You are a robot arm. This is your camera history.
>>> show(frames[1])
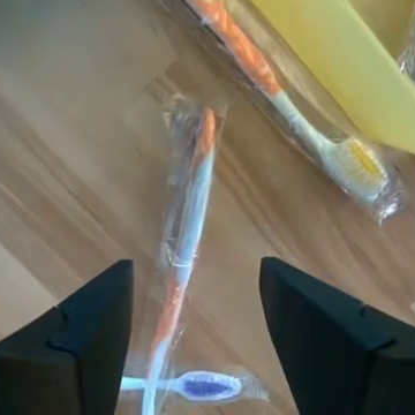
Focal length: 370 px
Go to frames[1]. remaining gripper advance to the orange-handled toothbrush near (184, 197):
6.9 cm
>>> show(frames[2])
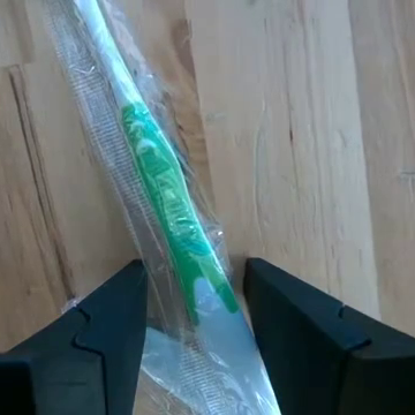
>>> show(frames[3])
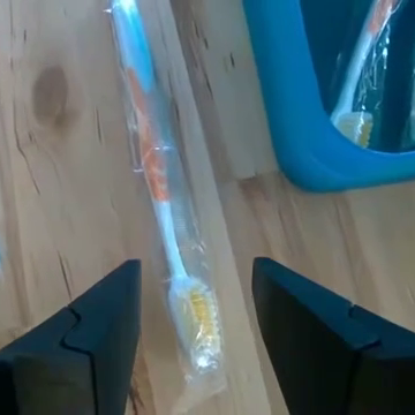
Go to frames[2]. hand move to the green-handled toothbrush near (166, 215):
1.1 cm left, 2.0 cm up and 0.6 cm back
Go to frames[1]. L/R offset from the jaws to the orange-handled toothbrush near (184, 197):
0.3 cm left
